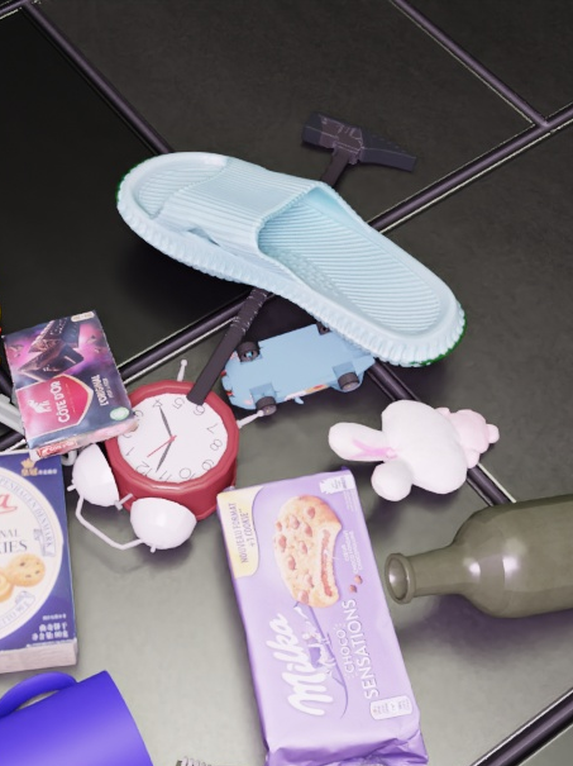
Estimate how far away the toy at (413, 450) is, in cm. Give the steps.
Endpoints: (333, 451), (498, 428)
True span ~ 11.5 cm
Apparent span = sqrt((498 - 333)**2 + (451 - 428)**2) = 167 px
Focal length ~ 1160 px
Distance = focal length * true span / apparent span = 1160 * 11.5 / 167 = 79.9 cm
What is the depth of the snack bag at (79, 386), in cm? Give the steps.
Endpoints: (46, 322), (86, 445)
True span ~ 9.1 cm
Apparent span = sqrt((86 - 46)**2 + (445 - 322)**2) = 129 px
Distance = focal length * true span / apparent span = 1160 * 9.1 / 129 = 81.8 cm
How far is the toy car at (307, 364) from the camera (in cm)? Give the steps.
Endpoints: (225, 395), (371, 354)
True span ~ 11.0 cm
Apparent span = sqrt((371 - 225)**2 + (395 - 354)**2) = 152 px
Distance = focal length * true span / apparent span = 1160 * 11.0 / 152 = 83.9 cm
